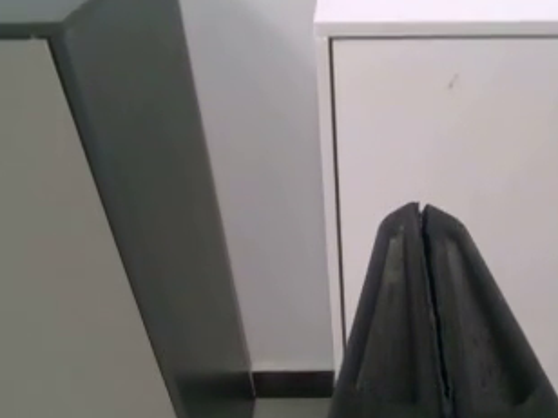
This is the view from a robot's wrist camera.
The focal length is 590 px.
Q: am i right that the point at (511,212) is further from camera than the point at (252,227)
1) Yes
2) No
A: 2
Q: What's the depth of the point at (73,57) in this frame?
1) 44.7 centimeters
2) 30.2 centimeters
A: 1
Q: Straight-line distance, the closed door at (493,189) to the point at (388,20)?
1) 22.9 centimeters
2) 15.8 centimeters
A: 2
